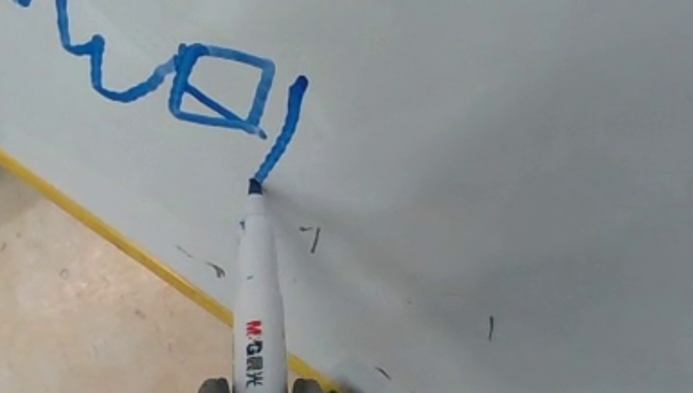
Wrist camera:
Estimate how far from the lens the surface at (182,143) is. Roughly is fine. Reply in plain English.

I'd say 185 mm.

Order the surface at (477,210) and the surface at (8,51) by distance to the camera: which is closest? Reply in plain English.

Going with the surface at (477,210).

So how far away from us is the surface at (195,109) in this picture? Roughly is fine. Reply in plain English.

Close to 176 mm.

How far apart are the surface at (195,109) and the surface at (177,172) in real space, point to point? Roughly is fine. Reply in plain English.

About 23 mm apart.

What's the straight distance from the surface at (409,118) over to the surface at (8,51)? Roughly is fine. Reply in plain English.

Looks like 108 mm.

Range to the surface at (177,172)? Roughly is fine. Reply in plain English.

The camera is 194 mm from the surface at (177,172).

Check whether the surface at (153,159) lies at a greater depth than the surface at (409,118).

Yes.

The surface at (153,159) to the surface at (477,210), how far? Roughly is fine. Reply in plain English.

They're about 84 mm apart.

